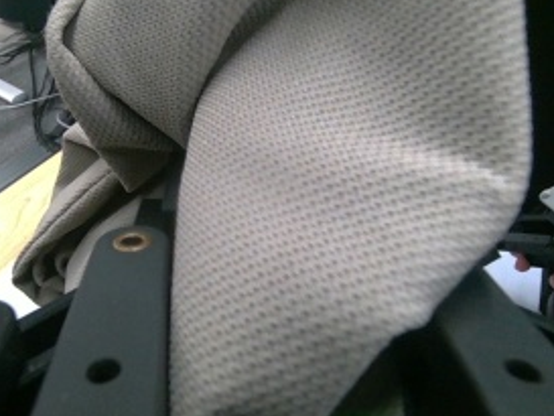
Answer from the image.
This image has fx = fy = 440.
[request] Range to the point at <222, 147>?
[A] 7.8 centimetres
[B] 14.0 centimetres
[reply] [A] 7.8 centimetres
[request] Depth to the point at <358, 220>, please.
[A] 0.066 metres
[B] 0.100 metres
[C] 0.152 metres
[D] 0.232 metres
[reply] [A] 0.066 metres
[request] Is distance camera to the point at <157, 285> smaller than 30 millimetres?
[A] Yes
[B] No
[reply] [B] No
